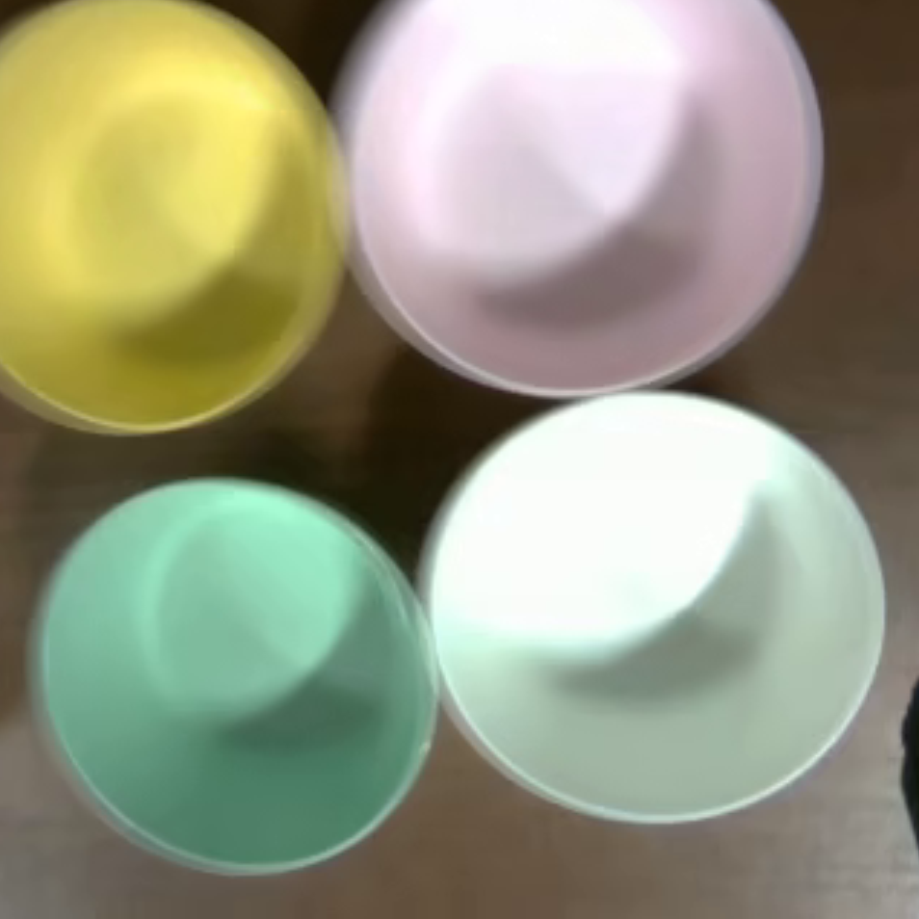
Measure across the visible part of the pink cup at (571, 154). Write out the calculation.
True size: about 13.7 cm
Edge pixels: (350, 178), (819, 128)
Apparent size = sqrt((819 - 350)^2 + (178 - 128)^2) = 472 px
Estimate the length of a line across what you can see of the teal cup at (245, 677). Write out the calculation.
True size: about 12.2 cm
Edge pixels: (33, 677), (434, 677)
Apparent size = 434 - 33 = 401 px
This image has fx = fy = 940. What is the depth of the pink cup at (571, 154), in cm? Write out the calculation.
Distance = focal length * true size / apparent size = 940 * 13.7 / 472 = 27.3 cm
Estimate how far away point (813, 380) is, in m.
0.295
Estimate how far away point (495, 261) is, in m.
0.303
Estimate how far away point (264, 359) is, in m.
0.297
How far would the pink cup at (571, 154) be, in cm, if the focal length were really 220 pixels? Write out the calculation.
Distance = focal length * true size / apparent size = 220 * 13.7 / 472 = 6.4 cm
